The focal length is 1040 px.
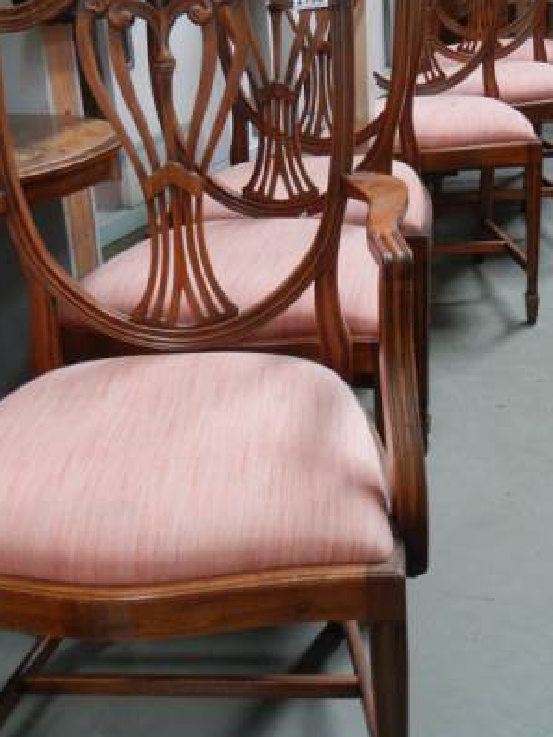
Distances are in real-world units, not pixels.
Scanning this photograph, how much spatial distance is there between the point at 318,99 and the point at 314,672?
92 centimetres

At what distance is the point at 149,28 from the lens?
1.18 meters

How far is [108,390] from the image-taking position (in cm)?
113

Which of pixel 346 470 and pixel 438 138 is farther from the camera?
pixel 438 138

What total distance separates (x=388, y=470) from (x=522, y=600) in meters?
0.69

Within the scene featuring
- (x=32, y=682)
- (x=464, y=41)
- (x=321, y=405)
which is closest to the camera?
(x=321, y=405)

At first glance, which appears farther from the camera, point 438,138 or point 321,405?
point 438,138

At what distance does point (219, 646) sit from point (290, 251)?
0.57 metres

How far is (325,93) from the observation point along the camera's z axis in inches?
68.3

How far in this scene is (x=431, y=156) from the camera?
2.32m

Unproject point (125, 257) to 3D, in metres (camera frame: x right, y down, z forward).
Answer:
(-0.22, -0.16, 1.50)

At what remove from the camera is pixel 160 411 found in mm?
1073

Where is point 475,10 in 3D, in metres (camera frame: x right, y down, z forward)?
(0.50, -0.89, 2.59)

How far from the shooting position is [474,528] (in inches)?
68.0

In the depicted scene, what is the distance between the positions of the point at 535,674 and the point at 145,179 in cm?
82

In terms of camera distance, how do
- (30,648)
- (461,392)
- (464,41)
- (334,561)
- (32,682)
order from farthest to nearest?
(464,41)
(461,392)
(30,648)
(32,682)
(334,561)

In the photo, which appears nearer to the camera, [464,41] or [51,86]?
[51,86]

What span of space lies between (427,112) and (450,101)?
0.11 meters

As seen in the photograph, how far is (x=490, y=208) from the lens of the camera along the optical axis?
302 centimetres

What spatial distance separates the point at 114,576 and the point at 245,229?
0.78 metres

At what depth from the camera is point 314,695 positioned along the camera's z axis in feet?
3.98

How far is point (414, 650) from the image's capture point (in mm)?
1466

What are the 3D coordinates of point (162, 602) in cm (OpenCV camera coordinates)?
(-10, 20, 90)
